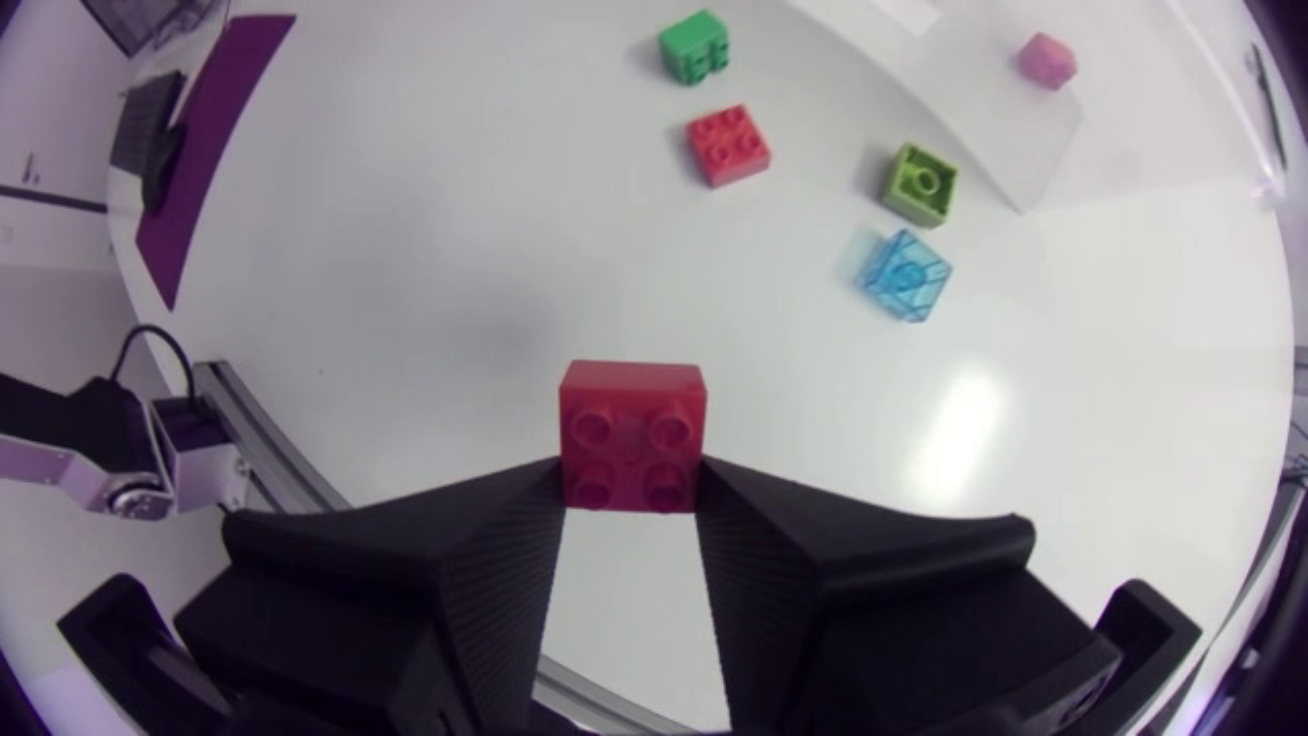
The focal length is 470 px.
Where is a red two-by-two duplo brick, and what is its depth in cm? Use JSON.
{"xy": [636, 418], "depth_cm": 9.5}
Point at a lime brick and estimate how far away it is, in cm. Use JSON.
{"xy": [922, 182], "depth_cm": 18.8}
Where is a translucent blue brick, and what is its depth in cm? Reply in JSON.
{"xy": [902, 274], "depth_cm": 18.6}
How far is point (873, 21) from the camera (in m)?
0.20
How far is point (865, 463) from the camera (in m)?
0.21
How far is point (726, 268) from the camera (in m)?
0.22
